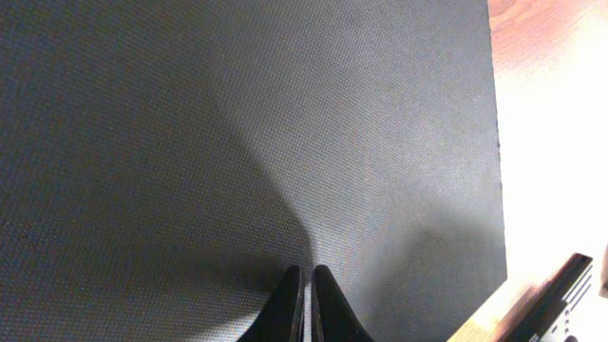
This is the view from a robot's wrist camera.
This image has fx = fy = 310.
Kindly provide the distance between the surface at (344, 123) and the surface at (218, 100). Approx. 4.4 cm
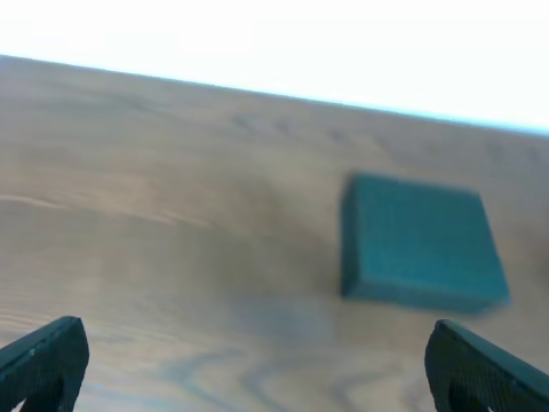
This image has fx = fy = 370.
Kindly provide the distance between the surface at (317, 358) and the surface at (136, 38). Approx. 67.6 cm
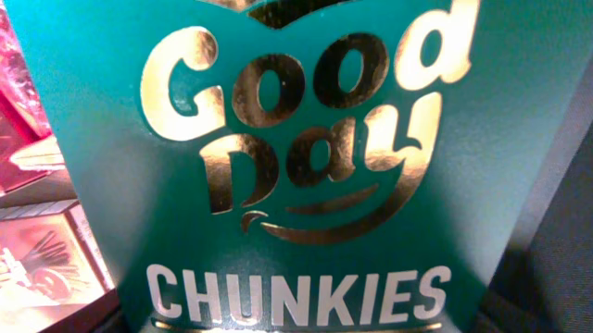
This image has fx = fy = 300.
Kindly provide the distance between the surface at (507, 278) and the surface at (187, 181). Approx. 21.1 cm
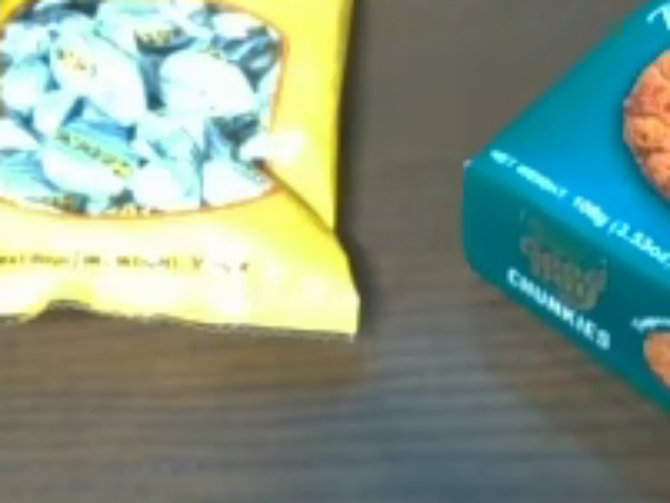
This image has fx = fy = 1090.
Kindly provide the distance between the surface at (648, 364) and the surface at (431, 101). Approx. 9.5 cm
